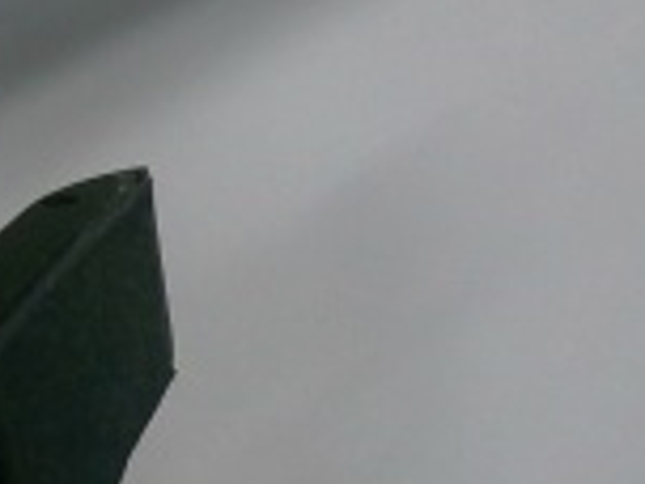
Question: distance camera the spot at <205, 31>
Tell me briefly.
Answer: Around 225 millimetres.

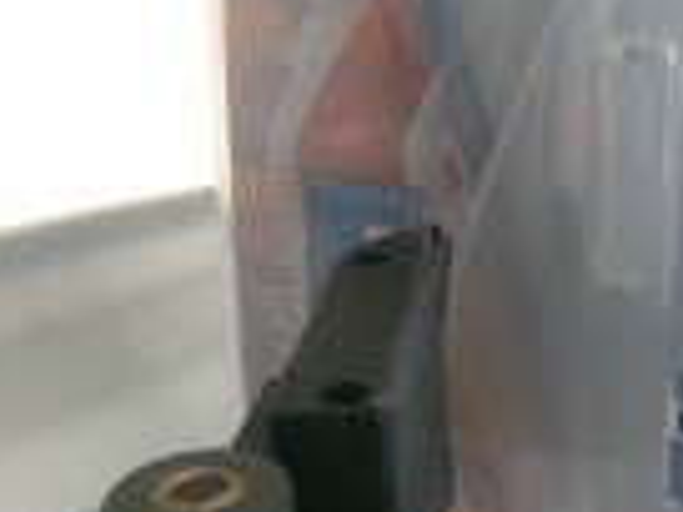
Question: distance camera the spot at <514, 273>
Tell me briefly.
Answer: Around 134 millimetres.

